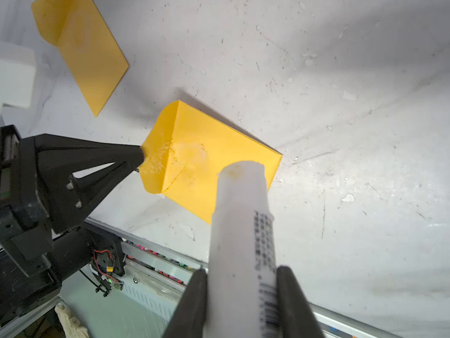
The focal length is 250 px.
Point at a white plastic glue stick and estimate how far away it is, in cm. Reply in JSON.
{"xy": [242, 331], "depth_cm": 6.6}
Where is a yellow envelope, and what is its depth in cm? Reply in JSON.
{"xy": [72, 26], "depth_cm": 31.9}
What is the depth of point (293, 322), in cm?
6.5
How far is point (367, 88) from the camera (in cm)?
16.7
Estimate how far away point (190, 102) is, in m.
0.251
